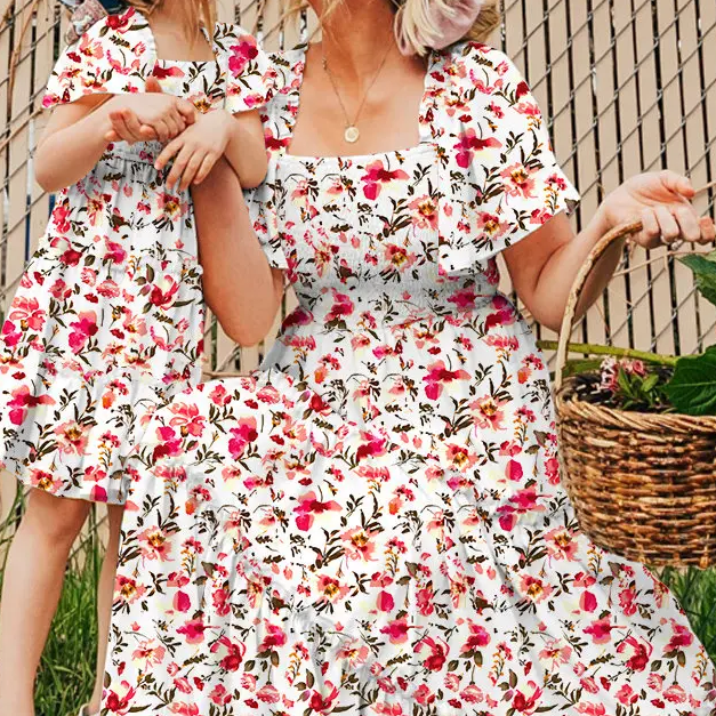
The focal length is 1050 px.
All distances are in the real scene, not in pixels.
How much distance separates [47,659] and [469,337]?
1.13m

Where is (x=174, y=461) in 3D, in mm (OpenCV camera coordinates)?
(-315, 178, 1796)

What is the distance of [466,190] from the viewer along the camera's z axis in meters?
1.97

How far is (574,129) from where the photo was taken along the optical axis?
123 inches

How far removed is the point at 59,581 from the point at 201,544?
0.36 m

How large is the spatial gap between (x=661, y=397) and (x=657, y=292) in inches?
56.3

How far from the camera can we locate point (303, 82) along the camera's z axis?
2.17 metres

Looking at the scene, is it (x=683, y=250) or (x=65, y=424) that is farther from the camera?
(x=683, y=250)

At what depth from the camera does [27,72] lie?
3000 millimetres

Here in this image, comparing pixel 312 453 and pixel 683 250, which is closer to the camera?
pixel 312 453

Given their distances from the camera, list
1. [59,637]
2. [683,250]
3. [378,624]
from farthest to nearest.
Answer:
[683,250], [59,637], [378,624]

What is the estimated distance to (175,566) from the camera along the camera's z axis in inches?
69.4

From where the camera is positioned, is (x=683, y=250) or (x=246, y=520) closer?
(x=246, y=520)

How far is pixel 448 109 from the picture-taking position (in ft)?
6.58

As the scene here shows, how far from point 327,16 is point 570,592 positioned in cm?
116

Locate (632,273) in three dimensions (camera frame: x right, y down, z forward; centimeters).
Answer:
(82, -25, 312)

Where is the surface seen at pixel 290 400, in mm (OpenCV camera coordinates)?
(-122, 77, 1908)

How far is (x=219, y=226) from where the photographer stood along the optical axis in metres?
1.97

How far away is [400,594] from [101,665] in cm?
66

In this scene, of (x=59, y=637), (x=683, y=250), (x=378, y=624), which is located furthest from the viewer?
(x=683, y=250)

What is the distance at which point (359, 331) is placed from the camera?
6.50 ft

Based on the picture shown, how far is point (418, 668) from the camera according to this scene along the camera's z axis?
174 cm

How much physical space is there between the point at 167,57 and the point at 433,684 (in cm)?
123
